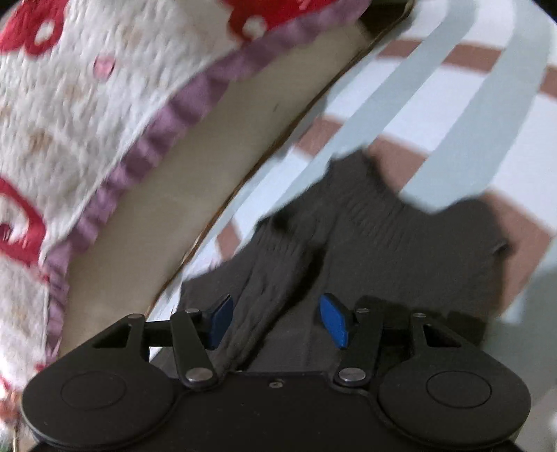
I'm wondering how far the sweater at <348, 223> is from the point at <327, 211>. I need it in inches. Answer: about 1.0 inches
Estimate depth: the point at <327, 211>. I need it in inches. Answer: about 9.1 inches
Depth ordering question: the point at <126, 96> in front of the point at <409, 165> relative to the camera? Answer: no
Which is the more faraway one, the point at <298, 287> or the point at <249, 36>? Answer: the point at <249, 36>
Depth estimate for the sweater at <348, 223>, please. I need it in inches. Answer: about 8.5 inches
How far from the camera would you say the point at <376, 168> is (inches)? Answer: about 9.3 inches
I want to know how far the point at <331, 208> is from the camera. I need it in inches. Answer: about 9.0 inches
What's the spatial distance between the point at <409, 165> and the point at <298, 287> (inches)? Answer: about 6.1 inches
